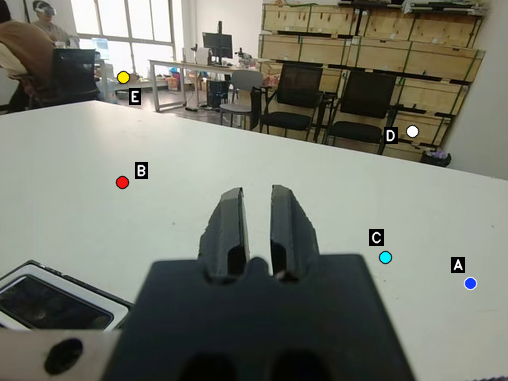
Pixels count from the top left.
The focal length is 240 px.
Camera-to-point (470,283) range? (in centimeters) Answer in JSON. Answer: {"value_cm": 22.9}
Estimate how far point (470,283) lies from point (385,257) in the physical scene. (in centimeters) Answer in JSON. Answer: {"value_cm": 8.2}
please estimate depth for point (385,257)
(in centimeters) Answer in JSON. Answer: {"value_cm": 25.7}
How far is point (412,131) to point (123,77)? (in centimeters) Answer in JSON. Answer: {"value_cm": 444.2}
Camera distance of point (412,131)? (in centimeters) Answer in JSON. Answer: {"value_cm": 241.6}
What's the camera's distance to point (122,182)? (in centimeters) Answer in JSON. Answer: {"value_cm": 36.8}
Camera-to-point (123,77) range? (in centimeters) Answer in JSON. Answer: {"value_cm": 430.4}
